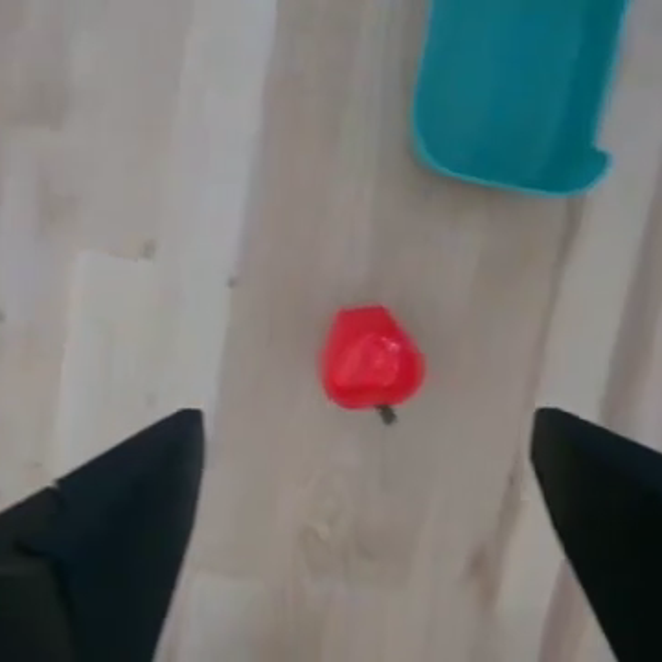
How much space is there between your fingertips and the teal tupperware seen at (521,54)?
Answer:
30.2 cm.
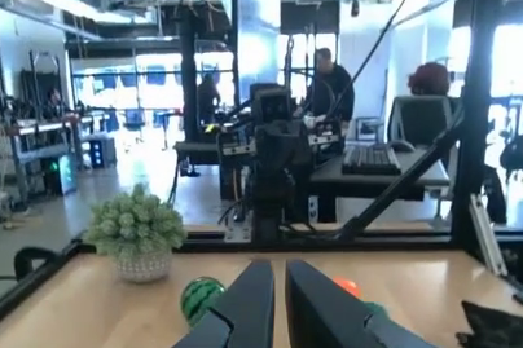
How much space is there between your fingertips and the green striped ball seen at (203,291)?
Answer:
41.4 cm.
